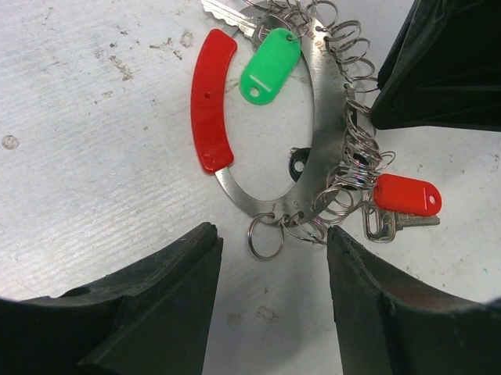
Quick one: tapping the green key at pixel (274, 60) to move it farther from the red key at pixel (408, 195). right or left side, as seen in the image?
right
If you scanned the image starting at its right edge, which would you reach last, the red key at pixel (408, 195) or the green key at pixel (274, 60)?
the green key
